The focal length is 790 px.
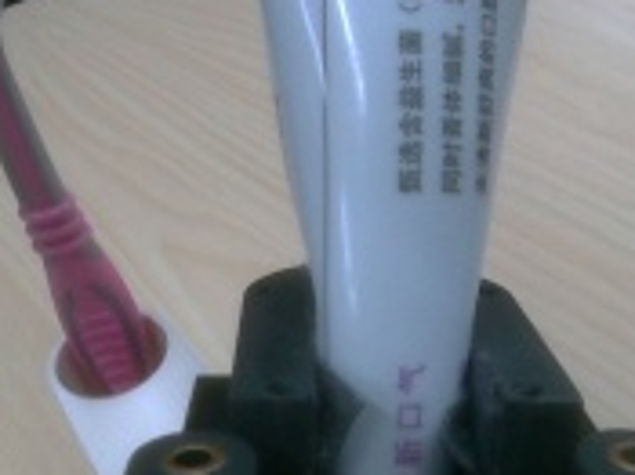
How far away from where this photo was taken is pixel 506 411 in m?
0.07

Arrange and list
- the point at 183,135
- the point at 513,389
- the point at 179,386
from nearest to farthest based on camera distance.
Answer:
the point at 513,389
the point at 179,386
the point at 183,135

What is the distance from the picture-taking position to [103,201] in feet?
1.10

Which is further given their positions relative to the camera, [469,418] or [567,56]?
[567,56]

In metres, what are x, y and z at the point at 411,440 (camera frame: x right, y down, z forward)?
(0.010, 0.021, 0.081)

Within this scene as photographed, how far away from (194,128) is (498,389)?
31.1 cm

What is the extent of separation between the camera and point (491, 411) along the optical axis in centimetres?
7.5

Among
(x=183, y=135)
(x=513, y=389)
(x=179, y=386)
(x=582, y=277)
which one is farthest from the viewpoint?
(x=183, y=135)

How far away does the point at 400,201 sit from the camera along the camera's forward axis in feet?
0.25

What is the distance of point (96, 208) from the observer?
332 mm

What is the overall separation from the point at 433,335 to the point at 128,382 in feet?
0.22

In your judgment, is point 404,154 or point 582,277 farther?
point 582,277

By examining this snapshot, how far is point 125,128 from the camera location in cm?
37.7

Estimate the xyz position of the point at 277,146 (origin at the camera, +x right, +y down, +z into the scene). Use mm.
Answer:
(-18, -40, 350)

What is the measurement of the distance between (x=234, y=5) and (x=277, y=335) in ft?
1.34

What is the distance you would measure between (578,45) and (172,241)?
0.22 meters

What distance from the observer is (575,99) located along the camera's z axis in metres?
0.35

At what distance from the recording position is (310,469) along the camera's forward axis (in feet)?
0.24

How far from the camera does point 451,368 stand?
81 millimetres

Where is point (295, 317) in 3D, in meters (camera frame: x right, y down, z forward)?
(-0.002, 0.009, 0.088)

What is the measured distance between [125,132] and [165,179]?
48 mm

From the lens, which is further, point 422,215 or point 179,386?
point 179,386

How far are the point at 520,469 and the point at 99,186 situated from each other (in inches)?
11.65
